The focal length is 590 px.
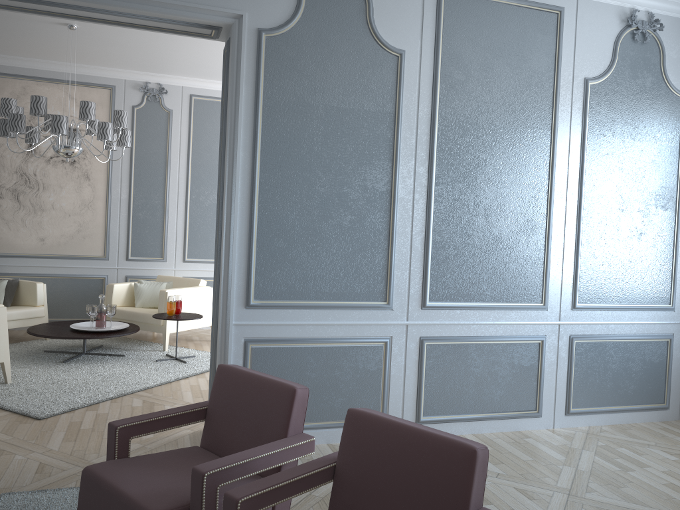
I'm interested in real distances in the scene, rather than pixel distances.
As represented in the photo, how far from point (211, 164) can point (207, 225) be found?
68cm

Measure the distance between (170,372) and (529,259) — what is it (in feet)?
9.17

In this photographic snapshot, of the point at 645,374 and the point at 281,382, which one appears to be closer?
the point at 281,382

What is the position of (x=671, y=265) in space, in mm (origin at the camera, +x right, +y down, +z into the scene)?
(2196, 136, 3899)

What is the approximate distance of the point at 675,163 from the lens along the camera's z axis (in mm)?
3876

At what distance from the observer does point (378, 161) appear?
3.25 metres

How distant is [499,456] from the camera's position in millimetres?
3148

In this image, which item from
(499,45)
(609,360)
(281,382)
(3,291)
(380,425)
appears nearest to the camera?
(380,425)

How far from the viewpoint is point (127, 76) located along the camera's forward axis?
623cm

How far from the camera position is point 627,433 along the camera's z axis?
11.9 feet

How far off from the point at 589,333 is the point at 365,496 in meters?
2.54

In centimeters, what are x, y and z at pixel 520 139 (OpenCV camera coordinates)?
(108, -63, 352)

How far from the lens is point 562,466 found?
10.0 feet

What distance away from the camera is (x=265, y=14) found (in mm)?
3030

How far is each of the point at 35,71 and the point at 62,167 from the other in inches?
39.2

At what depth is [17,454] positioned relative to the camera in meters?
2.87

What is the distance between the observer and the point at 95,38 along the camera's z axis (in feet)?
16.9

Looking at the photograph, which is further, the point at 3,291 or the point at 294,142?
the point at 3,291

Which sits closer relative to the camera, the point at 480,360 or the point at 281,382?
the point at 281,382

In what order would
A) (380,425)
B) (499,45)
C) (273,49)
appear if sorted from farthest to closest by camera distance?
1. (499,45)
2. (273,49)
3. (380,425)

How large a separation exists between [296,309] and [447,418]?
1119 mm

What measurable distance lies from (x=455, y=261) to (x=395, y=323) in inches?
20.0

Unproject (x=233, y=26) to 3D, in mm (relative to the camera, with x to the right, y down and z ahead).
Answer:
(-543, -1109, 2998)
